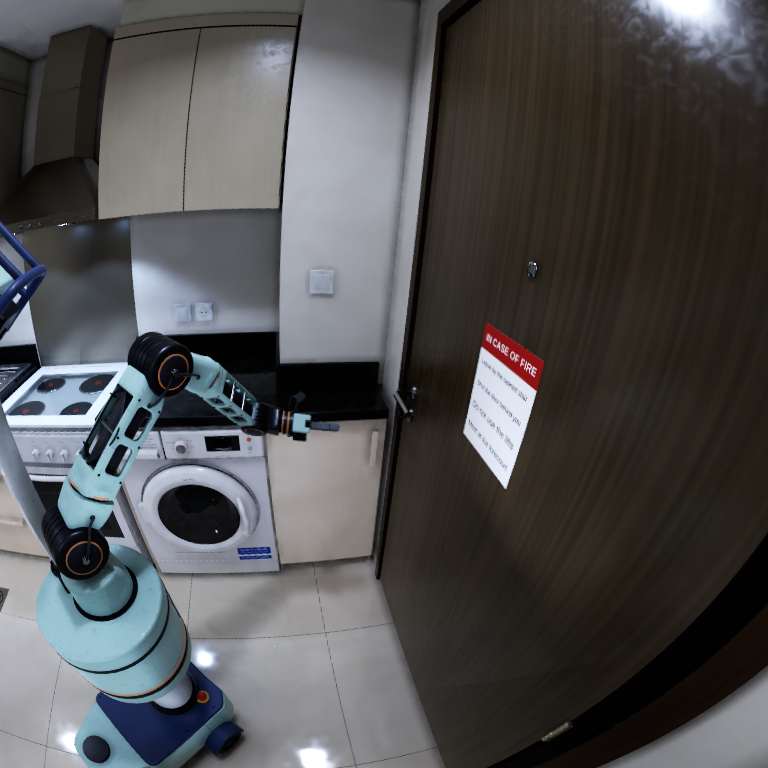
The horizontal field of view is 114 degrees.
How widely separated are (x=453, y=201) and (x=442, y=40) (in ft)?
1.739

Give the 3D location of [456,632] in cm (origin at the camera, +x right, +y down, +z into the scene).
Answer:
(19.3, 66.3, 87.5)

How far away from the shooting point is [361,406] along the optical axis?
1377 mm

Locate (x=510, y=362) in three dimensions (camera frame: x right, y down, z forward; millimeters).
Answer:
(227, -39, 671)

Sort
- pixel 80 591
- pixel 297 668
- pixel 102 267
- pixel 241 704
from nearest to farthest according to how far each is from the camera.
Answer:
pixel 80 591 → pixel 241 704 → pixel 297 668 → pixel 102 267

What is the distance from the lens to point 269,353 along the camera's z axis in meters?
1.741

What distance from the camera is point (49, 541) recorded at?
1.613 ft

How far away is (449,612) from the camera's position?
92.3 centimetres

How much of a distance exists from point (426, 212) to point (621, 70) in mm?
719

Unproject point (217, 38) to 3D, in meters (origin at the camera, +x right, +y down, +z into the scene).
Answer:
(-0.543, -1.127, 0.822)

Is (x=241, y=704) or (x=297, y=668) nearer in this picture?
(x=241, y=704)

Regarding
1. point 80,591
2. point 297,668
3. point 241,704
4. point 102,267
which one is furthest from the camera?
point 102,267

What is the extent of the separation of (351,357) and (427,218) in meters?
0.634

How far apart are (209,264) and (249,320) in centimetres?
31.7

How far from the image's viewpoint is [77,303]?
4.548ft

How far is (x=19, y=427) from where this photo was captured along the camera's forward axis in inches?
39.73

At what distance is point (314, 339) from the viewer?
4.599ft

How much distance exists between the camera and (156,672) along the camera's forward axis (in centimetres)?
59.1

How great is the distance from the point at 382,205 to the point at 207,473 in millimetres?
1137

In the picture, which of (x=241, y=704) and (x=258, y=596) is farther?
(x=258, y=596)

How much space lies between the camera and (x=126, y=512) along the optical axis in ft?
4.315

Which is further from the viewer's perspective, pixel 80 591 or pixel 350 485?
pixel 350 485

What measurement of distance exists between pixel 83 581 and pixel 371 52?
5.463ft
